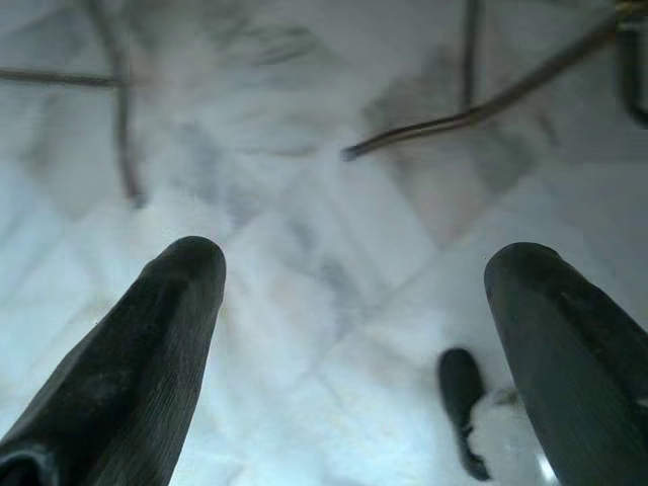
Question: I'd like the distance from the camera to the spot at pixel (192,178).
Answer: About 83.2 cm.

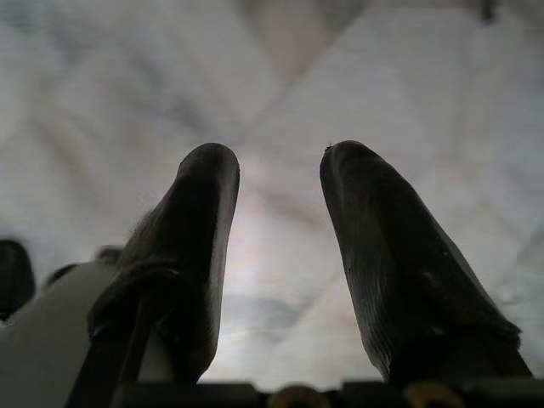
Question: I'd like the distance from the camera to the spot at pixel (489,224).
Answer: About 76.1 cm.

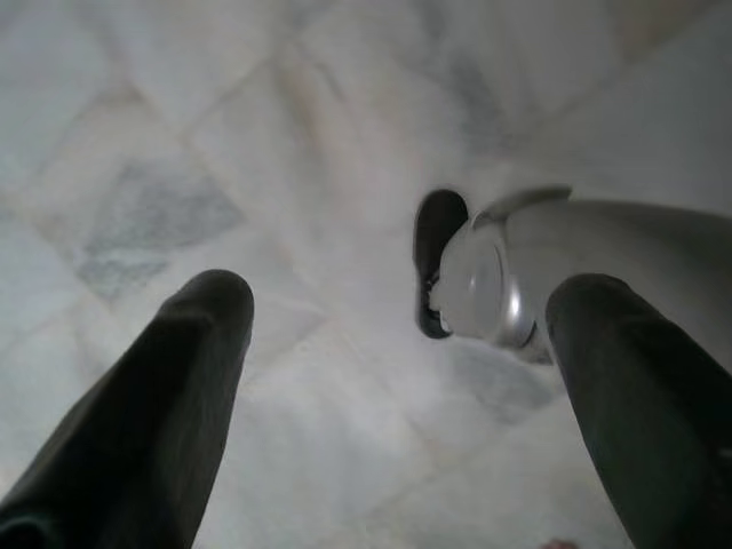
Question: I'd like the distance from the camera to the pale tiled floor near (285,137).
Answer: About 60.0 cm.

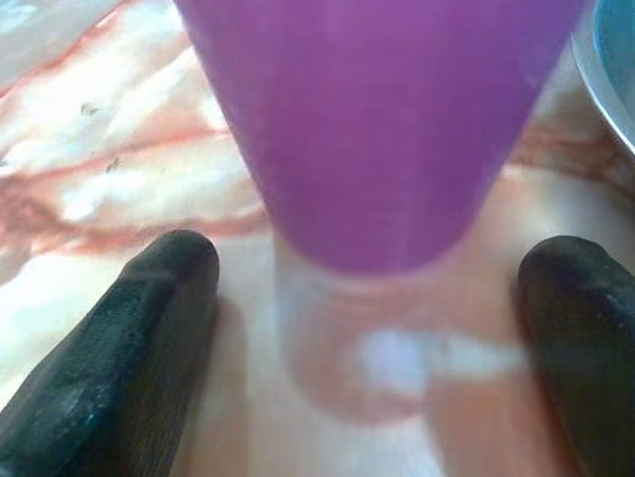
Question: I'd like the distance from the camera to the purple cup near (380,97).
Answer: About 6.4 cm.

